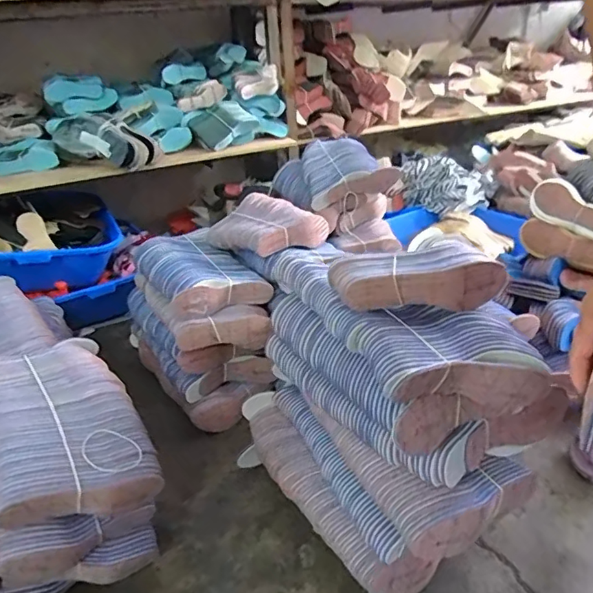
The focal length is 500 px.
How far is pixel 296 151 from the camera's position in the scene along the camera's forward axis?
6.069 ft

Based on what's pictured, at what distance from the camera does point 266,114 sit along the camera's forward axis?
176.4 centimetres

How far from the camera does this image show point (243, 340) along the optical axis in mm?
1122

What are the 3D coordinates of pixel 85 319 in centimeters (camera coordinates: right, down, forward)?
(-66.0, 7.3, 156.6)

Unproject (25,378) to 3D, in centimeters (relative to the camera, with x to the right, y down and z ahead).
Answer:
(-45.7, 13.8, 84.3)

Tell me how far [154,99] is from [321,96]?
2.231 ft

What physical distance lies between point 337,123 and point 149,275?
1.11 meters

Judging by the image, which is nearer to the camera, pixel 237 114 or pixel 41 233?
pixel 41 233

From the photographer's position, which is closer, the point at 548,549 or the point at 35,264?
the point at 548,549

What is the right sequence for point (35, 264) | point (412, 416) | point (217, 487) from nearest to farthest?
point (412, 416)
point (217, 487)
point (35, 264)

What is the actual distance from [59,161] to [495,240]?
1430 mm

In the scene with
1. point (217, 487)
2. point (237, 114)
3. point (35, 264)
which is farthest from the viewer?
point (237, 114)

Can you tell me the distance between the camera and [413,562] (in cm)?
76.7

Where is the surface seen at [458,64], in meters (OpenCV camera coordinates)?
(0.787, -1.126, 2.437)

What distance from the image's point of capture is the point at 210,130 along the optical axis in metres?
1.63

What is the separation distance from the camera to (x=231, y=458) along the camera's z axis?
3.715 ft

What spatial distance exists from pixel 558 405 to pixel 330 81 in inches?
66.92

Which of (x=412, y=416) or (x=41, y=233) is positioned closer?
(x=412, y=416)

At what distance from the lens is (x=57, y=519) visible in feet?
2.33

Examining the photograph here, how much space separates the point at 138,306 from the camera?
4.312 ft

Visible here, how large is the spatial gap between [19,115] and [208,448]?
133.0 centimetres

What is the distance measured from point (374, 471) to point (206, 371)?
0.52 m

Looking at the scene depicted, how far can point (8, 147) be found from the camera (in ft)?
5.18
